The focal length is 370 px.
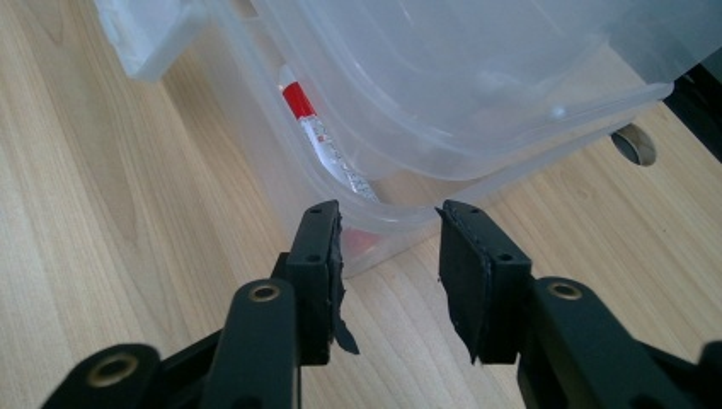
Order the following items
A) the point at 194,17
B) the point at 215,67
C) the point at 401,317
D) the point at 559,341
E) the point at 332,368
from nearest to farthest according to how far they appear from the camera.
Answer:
the point at 559,341, the point at 194,17, the point at 332,368, the point at 401,317, the point at 215,67

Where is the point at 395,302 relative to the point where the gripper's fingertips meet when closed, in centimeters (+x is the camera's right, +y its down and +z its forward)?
(1.2, 4.8, 10.2)

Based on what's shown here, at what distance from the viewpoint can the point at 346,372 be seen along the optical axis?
0.192 m

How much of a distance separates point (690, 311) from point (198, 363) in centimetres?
34.2

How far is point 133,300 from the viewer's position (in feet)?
0.593

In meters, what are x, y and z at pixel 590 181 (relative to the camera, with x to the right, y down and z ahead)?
(0.187, -0.020, 0.297)

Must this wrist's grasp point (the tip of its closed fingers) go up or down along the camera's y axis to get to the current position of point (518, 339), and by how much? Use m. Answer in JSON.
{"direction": "down", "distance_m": 0.019}

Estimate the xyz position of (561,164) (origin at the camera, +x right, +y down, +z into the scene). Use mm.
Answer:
(163, -33, 297)

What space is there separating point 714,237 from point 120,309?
1.421 feet

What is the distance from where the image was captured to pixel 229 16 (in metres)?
0.149

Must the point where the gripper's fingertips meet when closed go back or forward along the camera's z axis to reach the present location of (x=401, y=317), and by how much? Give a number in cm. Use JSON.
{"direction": "forward", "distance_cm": 9.9}

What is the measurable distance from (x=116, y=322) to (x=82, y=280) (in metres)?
0.028

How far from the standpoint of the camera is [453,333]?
215mm

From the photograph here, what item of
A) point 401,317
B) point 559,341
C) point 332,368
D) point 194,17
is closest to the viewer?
point 559,341

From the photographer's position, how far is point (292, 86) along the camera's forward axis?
0.232 metres

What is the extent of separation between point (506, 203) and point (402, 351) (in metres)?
0.132

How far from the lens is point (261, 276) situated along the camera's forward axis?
0.659ft

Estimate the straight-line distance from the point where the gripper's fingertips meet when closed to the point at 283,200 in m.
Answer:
0.124

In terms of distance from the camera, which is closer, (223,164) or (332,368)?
(332,368)

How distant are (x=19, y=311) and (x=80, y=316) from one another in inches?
0.98

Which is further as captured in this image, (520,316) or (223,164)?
(223,164)

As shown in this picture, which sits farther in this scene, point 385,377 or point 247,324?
point 385,377

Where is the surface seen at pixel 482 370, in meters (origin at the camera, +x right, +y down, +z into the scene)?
(0.071, 0.094, 0.210)

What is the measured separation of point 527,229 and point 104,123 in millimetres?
279

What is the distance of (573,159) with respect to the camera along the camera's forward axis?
0.994 feet

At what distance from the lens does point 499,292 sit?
0.240ft

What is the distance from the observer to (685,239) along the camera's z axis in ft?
0.974
